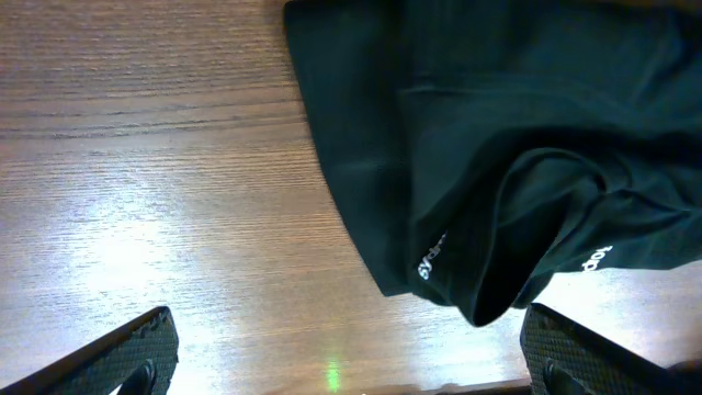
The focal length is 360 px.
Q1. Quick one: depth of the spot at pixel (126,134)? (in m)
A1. 0.182 meters

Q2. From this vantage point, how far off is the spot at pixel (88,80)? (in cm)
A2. 16.5 centimeters

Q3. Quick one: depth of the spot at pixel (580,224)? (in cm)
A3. 22.5 centimeters

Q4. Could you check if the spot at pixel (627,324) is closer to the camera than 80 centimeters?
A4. yes

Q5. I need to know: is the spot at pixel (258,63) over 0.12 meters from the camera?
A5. yes

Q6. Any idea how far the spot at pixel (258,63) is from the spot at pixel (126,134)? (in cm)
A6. 7.9 centimeters

